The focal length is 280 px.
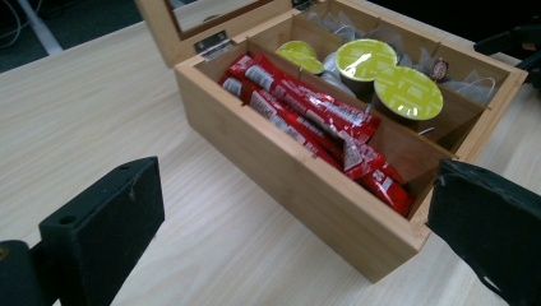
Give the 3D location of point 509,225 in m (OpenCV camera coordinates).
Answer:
(0.056, 0.017, 0.064)

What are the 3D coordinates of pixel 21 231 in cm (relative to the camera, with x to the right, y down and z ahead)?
(-20.3, 6.4, 22.4)

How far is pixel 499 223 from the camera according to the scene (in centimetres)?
6.6

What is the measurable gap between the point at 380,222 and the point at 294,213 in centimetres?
8.8

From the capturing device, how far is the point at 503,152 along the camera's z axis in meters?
0.292

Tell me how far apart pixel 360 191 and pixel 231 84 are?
0.161 m

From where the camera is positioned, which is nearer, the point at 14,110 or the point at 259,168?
the point at 259,168

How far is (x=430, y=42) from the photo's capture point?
0.937 feet

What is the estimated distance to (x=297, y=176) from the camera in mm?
198

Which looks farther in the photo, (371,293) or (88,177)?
(88,177)

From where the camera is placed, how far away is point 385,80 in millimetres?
212

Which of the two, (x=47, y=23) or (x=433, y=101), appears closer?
(x=433, y=101)

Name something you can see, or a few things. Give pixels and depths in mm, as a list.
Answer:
- sachets (306,111): 210 mm
- box wall (300,179): 197 mm

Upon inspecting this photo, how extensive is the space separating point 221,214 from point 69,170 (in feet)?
0.509

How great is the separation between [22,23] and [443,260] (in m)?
2.136

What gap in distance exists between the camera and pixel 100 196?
0.064 metres

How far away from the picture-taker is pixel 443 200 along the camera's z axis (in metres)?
0.081

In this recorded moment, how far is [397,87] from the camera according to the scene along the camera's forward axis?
21.0 cm
